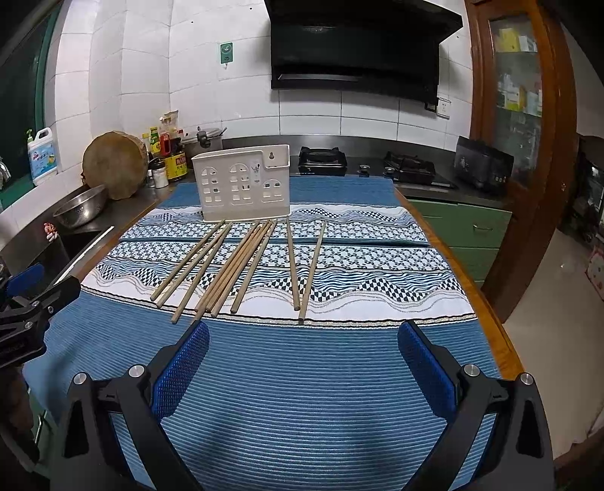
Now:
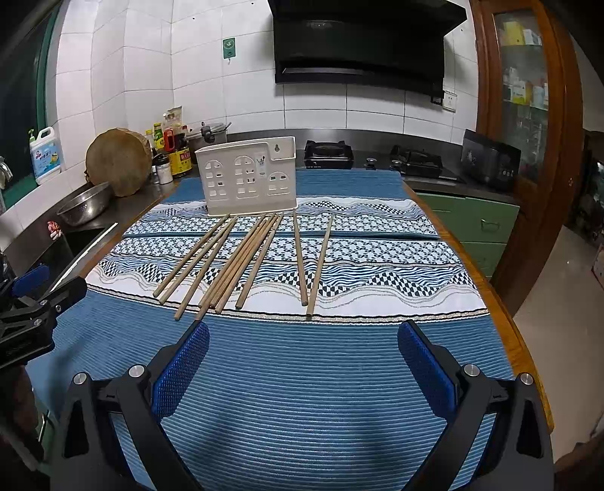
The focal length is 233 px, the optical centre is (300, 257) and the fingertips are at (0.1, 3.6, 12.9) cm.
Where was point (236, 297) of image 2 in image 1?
[231, 301]
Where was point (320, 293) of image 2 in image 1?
[311, 299]
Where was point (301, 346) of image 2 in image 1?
[293, 349]
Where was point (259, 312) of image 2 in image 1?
[253, 316]
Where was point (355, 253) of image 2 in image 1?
[346, 260]
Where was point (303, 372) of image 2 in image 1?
[295, 373]
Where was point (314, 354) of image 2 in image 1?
[306, 357]
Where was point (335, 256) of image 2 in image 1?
[327, 262]
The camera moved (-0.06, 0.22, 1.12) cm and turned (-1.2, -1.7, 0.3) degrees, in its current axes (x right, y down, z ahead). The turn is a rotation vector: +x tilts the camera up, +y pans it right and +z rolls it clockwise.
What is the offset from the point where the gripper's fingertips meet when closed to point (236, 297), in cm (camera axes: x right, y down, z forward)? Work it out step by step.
Same point in image 1: (231, 301)
Lens distortion: small
Without the rotation = (231, 301) rotated by (1.2, 1.7, -0.3) degrees = (239, 296)
Shift in x = 239 - 236 = 3 px, too small to triangulate
Depth by eye: about 28.0 cm
Right of the camera: about -8.0 cm
Down from the camera: about 5.0 cm
Offset = (right, down, depth) - fingertips = (-8.0, 5.0, 28.0) - (0.1, 3.6, 12.9) = (-8.1, 1.4, 15.1) cm
Would the fingertips close on that exact spot? no
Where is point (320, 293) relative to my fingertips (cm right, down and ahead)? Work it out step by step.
Same point in image 1: (311, 299)
Lens distortion: small
Without the rotation = (311, 299) rotated by (1.2, 1.7, -0.3) degrees = (318, 294)
Shift in x = 318 - 320 = -2 px, too small to triangulate
Depth by eye: about 28.0 cm
Right of the camera: about 2.4 cm
Down from the camera: about 4.5 cm
Offset = (right, down, depth) - fingertips = (2.4, 4.5, 28.0) - (0.1, 3.6, 12.9) = (2.3, 0.9, 15.1) cm
Would the fingertips close on that exact spot? no
